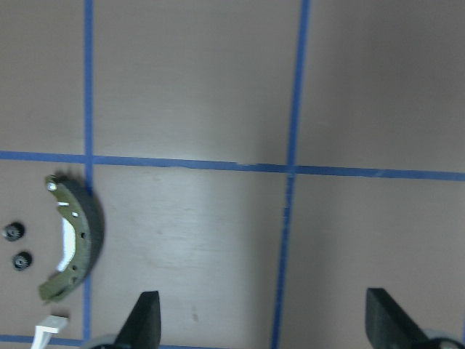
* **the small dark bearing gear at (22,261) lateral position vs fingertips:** 0.276m left
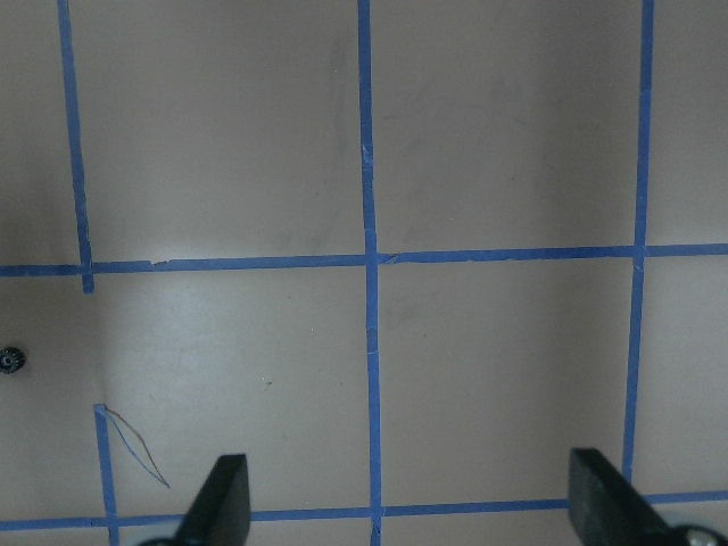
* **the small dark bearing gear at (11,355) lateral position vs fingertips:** 0.324m left
